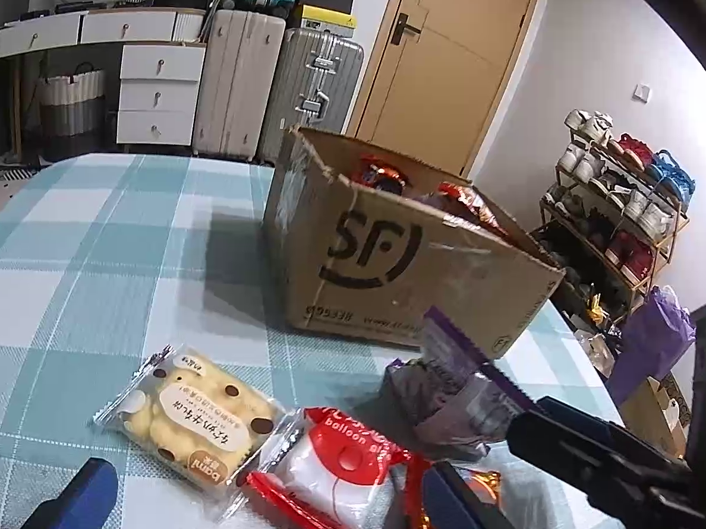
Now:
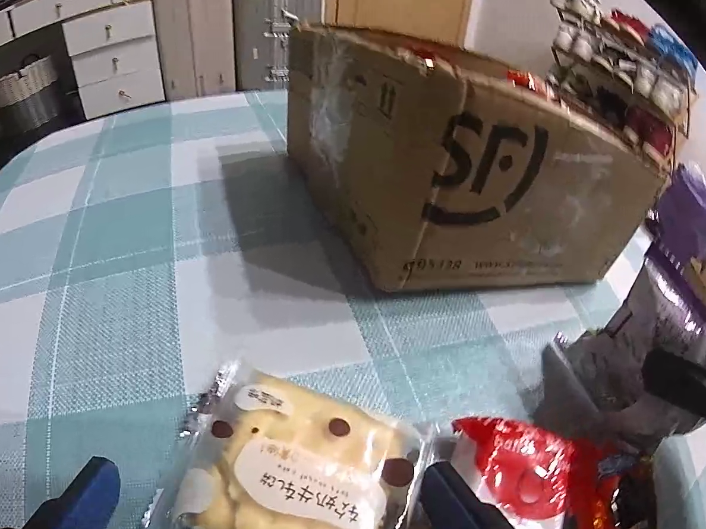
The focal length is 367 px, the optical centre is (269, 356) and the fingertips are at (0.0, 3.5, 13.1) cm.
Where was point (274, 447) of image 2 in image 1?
[187, 389]
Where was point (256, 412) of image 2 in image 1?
[183, 369]
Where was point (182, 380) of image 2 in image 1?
[142, 348]
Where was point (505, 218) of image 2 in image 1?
[387, 287]
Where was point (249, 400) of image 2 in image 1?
[181, 362]
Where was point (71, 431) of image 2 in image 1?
[59, 361]
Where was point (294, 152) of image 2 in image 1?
[265, 222]
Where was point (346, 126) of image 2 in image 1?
[293, 209]
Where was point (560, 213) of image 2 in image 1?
[441, 291]
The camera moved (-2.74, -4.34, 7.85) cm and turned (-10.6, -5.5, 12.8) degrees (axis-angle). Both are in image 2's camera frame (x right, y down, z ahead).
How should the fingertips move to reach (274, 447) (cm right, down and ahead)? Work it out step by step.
Same point in image 1: (187, 389)
Lens distortion: small
With the camera's turn undone = (187, 389) rotated by (10.6, 5.5, -12.8) degrees = (225, 335)
Parallax in y = 335 - 447 = -112 px
Pixels from centre = 335 - 356 = -21 px
Depth = (focal length · move down - pixels from centre · move ahead) / parallax = (367 · (-4.34) - (-21) · 7.85) / (-112) = (-1592.78 - (-164.85)) / (-112) = -1427.93 / (-112) = 12.7 cm
Right of the camera = (x - centre x) · depth / focal length = (274 - 269) · 12.7 / 367 = 0.2 cm
Down from the camera = (y - centre y) · depth / focal length = (447 - 356) · 12.7 / 367 = 3.1 cm
From the fingertips = (right, down, depth) - fingertips = (0.2, 3.1, 12.7) - (0.0, 3.5, 13.1) = (0.2, -0.4, -0.4) cm
Between the fingers? yes
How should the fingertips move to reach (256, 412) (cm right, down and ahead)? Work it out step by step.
Same point in image 1: (183, 369)
Lens distortion: small
With the camera's turn undone = (183, 369) rotated by (10.6, 5.5, -12.8) degrees = (216, 316)
Parallax in y = 316 - 412 = -96 px
Pixels from centre = 316 - 356 = -40 px
Depth = (focal length · move down - pixels from centre · move ahead) / parallax = (367 · (-4.34) - (-40) · 7.85) / (-96) = (-1592.78 - (-314)) / (-96) = -1278.78 / (-96) = 13.3 cm
Right of the camera = (x - centre x) · depth / focal length = (256 - 269) · 13.3 / 367 = -0.5 cm
Down from the camera = (y - centre y) · depth / focal length = (412 - 356) · 13.3 / 367 = 2.0 cm
From the fingertips = (right, down, depth) - fingertips = (-0.5, 2.0, 13.3) - (0.0, 3.5, 13.1) = (-0.5, -1.5, 0.2) cm
Between the fingers? maybe
